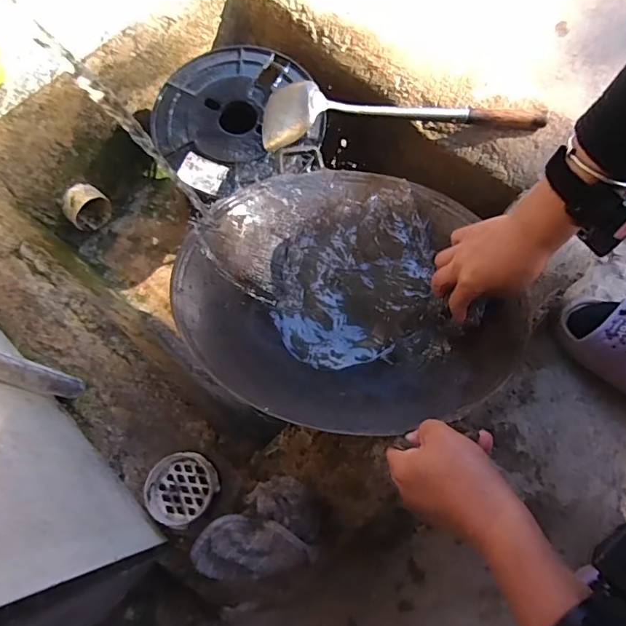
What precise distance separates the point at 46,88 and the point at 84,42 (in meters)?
0.108

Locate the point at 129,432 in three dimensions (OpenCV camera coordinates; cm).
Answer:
(-21.2, 13.9, 54.8)

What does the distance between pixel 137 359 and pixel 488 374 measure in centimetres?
40.3

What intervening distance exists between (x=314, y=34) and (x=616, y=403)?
0.700m

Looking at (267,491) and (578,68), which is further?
(578,68)

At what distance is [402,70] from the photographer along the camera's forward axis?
28.74 inches

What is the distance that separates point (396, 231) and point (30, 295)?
0.474 meters

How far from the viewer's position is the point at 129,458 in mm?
537

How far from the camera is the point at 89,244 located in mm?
890

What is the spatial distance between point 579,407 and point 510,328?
21.0cm

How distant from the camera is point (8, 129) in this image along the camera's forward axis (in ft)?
2.254

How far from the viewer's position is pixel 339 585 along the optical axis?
0.540m

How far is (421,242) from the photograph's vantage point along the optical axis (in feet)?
1.984

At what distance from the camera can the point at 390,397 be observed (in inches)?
18.56

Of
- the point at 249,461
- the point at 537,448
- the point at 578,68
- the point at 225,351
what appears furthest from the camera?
the point at 578,68

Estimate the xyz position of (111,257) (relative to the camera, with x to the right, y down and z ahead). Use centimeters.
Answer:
(-38.0, -10.5, 89.0)

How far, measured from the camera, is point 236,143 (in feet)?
2.342

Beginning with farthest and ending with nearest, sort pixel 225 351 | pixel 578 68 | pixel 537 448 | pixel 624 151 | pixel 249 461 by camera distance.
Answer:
pixel 578 68
pixel 537 448
pixel 249 461
pixel 225 351
pixel 624 151

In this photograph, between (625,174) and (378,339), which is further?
(378,339)

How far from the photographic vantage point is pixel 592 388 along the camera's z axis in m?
0.613

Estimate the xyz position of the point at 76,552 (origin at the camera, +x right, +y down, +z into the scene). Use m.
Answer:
(-0.170, 0.172, 0.338)

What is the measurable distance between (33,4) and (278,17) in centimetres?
39.2

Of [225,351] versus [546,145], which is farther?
[546,145]
